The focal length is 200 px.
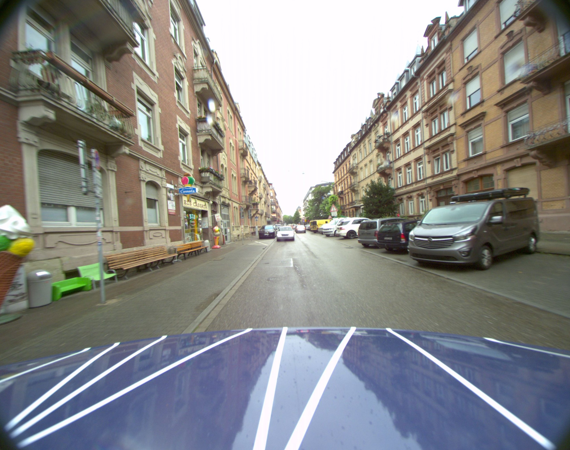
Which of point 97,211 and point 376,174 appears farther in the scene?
point 376,174

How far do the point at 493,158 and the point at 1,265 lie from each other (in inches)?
873

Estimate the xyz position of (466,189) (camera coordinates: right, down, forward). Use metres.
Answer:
(14.59, -2.85, 16.21)

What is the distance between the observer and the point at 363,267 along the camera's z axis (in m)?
7.39

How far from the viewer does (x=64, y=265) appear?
509cm

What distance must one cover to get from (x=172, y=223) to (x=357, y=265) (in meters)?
8.82

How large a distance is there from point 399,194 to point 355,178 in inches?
679

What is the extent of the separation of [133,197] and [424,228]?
34.7 ft

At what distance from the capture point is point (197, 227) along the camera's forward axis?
43.9 ft

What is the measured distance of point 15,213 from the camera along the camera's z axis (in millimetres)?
4301

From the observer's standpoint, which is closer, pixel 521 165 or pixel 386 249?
pixel 386 249

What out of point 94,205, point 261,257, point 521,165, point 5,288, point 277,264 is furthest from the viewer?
point 521,165

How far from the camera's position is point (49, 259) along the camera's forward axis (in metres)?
4.80

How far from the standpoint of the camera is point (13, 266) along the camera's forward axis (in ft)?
11.5

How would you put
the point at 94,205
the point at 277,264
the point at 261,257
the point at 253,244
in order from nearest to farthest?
the point at 94,205, the point at 277,264, the point at 261,257, the point at 253,244

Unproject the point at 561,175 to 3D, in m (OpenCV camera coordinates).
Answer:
(14.27, -2.54, 10.40)

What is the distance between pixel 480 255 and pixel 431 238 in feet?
3.75

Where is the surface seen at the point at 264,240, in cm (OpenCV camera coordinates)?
(-217, 172, 2183)

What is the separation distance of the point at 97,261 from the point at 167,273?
2113 mm

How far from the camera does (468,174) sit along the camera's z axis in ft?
51.1

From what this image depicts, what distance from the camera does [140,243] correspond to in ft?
25.7

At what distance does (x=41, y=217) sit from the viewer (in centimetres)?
503

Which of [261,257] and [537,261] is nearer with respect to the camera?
[537,261]
